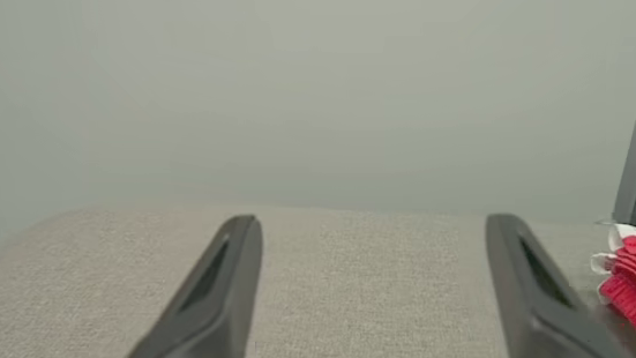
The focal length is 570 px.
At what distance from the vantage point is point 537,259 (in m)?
0.09

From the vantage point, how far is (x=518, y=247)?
0.296 ft

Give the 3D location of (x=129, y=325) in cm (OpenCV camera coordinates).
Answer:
(-11.0, 8.6, 34.5)

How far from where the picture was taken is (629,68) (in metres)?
0.68

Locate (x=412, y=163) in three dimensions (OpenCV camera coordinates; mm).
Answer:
(128, -21, 757)

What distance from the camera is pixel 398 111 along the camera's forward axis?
2.402 ft

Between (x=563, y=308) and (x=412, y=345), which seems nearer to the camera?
(x=563, y=308)

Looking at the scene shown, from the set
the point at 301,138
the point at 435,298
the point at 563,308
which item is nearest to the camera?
the point at 563,308

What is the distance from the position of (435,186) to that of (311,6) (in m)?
0.28

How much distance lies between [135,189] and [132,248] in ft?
1.27

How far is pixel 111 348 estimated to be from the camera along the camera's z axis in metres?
0.33

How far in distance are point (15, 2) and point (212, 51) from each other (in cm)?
23.7

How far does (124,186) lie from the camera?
815 millimetres

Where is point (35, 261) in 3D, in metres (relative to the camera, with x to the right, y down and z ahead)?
(-0.205, 0.060, 0.434)

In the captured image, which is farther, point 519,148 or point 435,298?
point 519,148

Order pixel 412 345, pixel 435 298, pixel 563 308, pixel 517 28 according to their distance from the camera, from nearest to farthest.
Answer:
pixel 563 308, pixel 412 345, pixel 435 298, pixel 517 28

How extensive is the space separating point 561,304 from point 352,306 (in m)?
0.28

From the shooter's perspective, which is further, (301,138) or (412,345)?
(301,138)

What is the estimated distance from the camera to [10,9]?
72.6 cm

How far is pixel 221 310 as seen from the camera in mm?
82

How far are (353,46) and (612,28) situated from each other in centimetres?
32.2

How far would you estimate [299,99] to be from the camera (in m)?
0.74

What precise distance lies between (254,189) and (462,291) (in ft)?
1.54
